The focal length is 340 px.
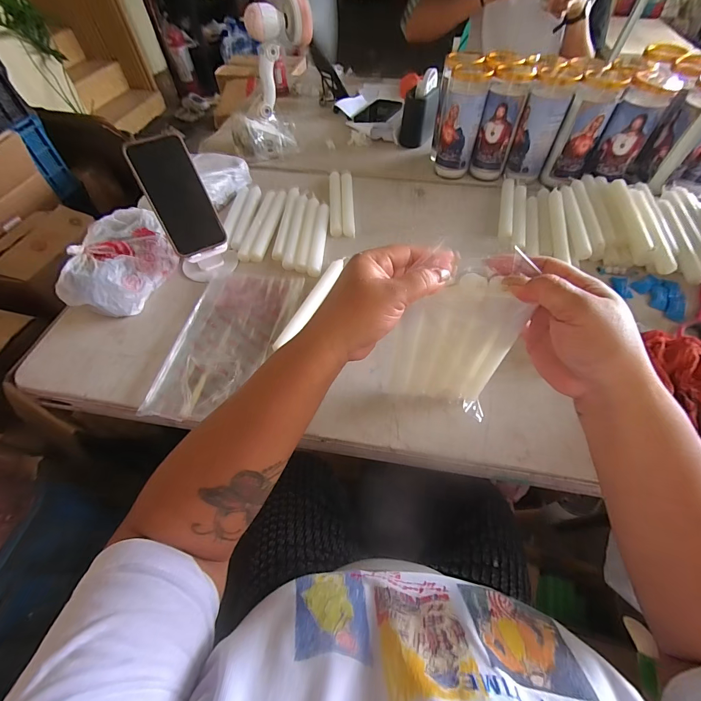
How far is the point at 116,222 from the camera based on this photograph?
54.5cm

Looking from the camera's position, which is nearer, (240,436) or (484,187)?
(240,436)

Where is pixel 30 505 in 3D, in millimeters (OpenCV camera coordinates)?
(-495, 240, 521)

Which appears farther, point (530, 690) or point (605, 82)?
point (605, 82)

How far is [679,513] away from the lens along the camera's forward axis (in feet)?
0.709

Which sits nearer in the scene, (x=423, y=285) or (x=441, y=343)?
(x=423, y=285)

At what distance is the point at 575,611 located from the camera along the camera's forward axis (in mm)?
778

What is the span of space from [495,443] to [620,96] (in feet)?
2.174

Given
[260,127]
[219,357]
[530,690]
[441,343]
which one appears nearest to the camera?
[530,690]

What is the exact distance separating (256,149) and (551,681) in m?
0.946

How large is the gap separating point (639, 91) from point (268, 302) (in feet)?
2.427

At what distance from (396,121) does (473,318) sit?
2.663 ft

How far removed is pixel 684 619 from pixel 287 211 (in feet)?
2.347

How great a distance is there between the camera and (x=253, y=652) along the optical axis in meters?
0.207

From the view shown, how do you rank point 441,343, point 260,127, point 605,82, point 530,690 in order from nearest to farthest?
point 530,690 → point 441,343 → point 605,82 → point 260,127

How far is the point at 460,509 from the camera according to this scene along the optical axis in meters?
0.579

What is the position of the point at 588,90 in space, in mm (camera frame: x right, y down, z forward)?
(423, -462, 598)

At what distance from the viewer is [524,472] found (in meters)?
0.399

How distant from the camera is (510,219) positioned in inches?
24.45

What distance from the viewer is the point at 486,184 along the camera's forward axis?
2.335 feet

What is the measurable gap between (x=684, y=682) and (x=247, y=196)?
833mm

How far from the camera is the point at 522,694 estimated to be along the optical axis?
0.591 ft

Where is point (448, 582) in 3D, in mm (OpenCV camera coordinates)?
(81, 192, 278)
